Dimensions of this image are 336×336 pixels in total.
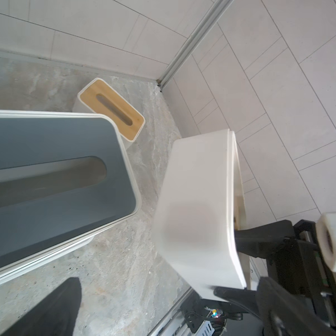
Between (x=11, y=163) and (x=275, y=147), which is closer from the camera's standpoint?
(x=11, y=163)

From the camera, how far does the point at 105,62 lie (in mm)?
665

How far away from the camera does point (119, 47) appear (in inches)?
25.14

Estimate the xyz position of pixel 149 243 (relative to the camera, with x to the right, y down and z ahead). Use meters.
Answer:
(-0.049, 0.194, 0.507)

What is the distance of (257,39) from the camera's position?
0.620 meters

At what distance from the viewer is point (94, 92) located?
1.706 feet

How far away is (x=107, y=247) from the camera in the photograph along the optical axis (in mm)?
434

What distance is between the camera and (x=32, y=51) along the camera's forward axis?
0.524 meters

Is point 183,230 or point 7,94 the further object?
point 7,94

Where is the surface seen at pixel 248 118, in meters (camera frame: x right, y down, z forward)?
(0.292, -0.167, 0.681)

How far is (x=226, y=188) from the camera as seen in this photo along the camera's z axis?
0.148 meters

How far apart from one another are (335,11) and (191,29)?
0.416 metres

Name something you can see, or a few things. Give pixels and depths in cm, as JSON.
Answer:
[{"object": "grey lid", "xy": [26, 144], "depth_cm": 17.3}]

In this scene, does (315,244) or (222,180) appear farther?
(315,244)

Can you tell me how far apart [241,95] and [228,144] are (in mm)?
591

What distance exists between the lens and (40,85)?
0.493m

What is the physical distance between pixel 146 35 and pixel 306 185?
0.702 m

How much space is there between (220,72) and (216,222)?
0.708 metres
